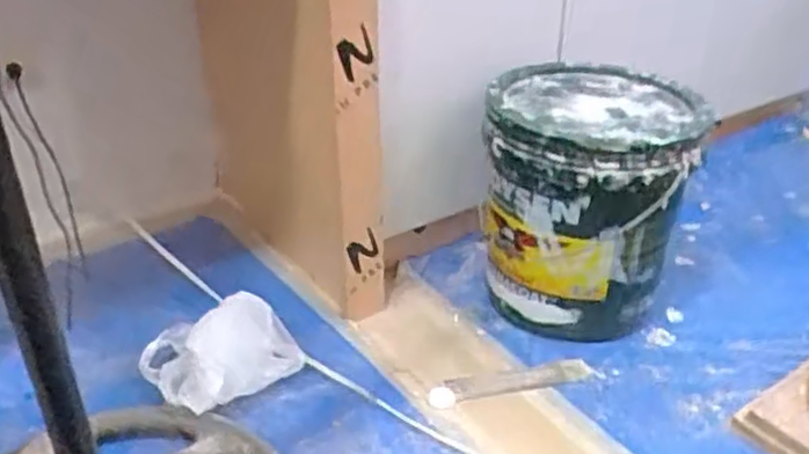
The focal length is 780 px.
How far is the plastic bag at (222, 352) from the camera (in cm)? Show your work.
Edge pixels: (157, 388), (282, 323)
True size: about 19.1 cm
Size in the image = sqrt((282 - 157)^2 + (388 - 323)^2) = 141 px
Distance from the camera = focal length * true size / size in the image = 780 * 19.1 / 141 = 105.7 cm
